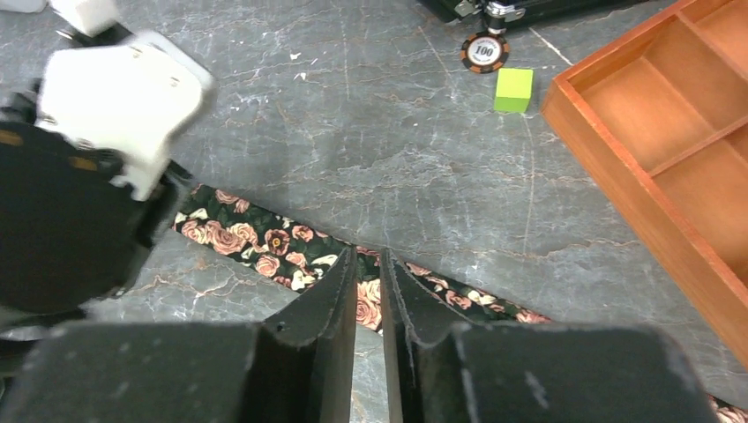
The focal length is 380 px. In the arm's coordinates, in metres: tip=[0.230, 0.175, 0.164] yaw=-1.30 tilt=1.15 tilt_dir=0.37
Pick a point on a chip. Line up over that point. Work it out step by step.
Chip: pixel (484, 53)
Going straight down, the gripper lands at: (415, 283)
Error right in the picture ≈ 0.066 m
Error up in the picture ≈ 0.191 m
Picture right, in the arm's axes = (cos(yaw), sin(yaw)) = (cos(-1.30), sin(-1.30)) = (0.267, -0.964)
Picture up, in the arm's axes = (-sin(yaw), cos(yaw)) = (0.964, 0.267)
Move = error right × picture right + error up × picture up = 0.066 × (0.267, -0.964) + 0.191 × (0.964, 0.267) = (0.202, -0.013) m
Goal = tip + move = (0.230, 0.175) + (0.202, -0.013) = (0.432, 0.162) m
Distance to move = √(0.202² + (-0.013)²) = 0.202 m
Lined up to begin with (within 0.02 m)? 0.202 ≥ 0.02, so no
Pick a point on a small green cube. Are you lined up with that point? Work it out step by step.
Small green cube: pixel (515, 78)
Going straight down, the gripper lands at: (415, 283)
Error right in the picture ≈ 0.084 m
Error up in the picture ≈ 0.151 m
Picture right, in the arm's axes = (cos(yaw), sin(yaw)) = (cos(-1.30), sin(-1.30)) = (0.267, -0.964)
Picture up, in the arm's axes = (-sin(yaw), cos(yaw)) = (0.964, 0.267)
Move = error right × picture right + error up × picture up = 0.084 × (0.267, -0.964) + 0.151 × (0.964, 0.267) = (0.168, -0.041) m
Goal = tip + move = (0.230, 0.175) + (0.168, -0.041) = (0.398, 0.134) m
Distance to move = √(0.168² + (-0.041)²) = 0.173 m
Lined up (within 0.02 m)? 0.173 ≥ 0.02, so no
